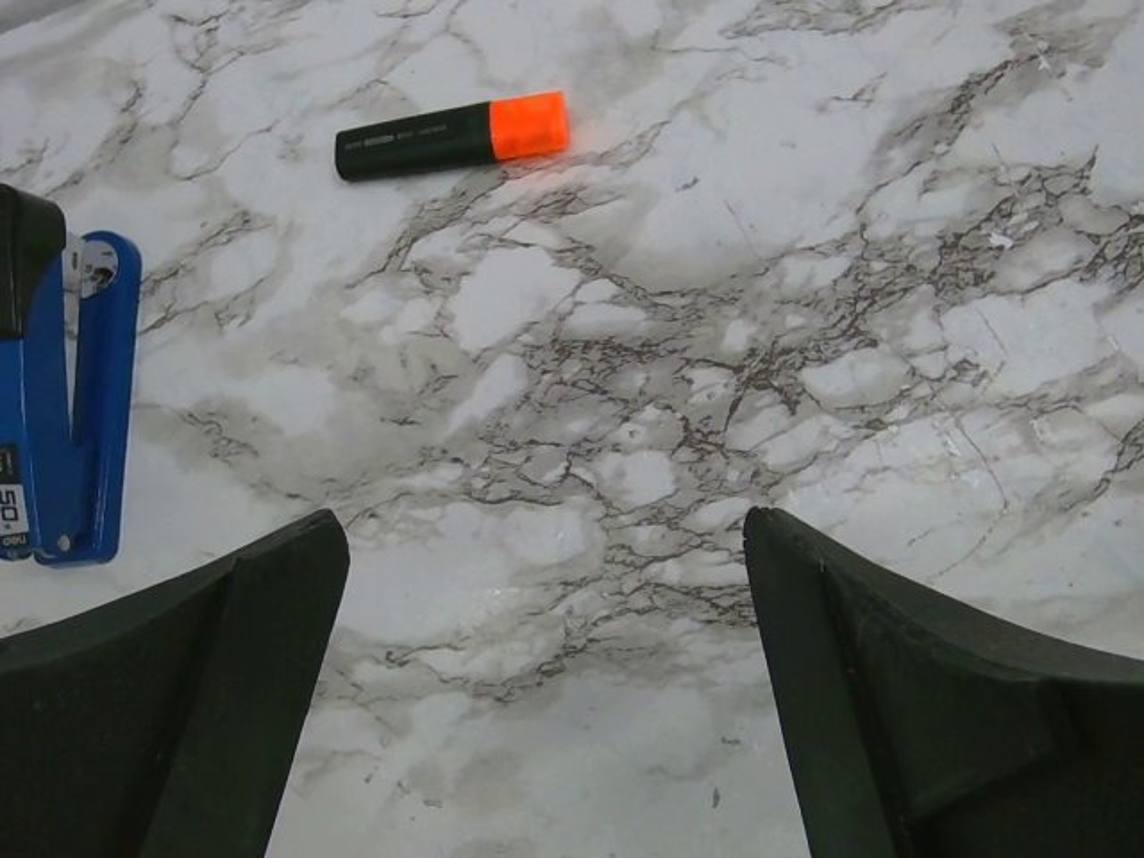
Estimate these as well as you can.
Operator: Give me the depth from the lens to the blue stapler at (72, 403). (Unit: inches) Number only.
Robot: 11.3
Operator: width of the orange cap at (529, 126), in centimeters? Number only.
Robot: 3.2
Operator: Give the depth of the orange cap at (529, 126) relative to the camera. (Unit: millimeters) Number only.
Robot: 299
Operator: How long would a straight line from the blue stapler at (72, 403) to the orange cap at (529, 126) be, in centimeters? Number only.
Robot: 22.4
